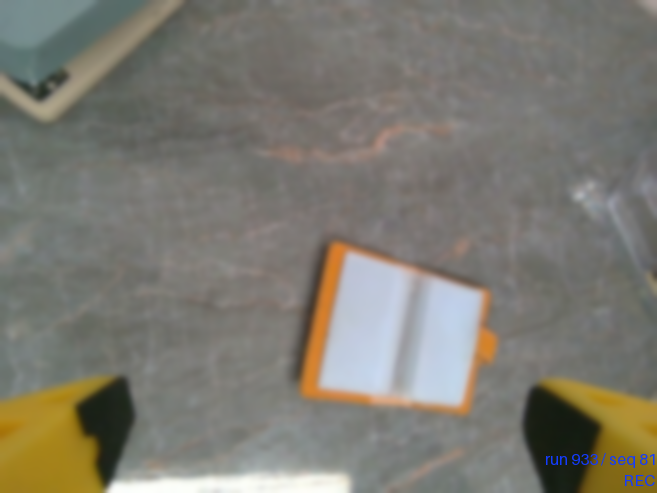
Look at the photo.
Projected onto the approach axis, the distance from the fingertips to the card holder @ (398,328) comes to 17 cm.
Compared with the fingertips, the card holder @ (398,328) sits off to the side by 5 cm to the right.
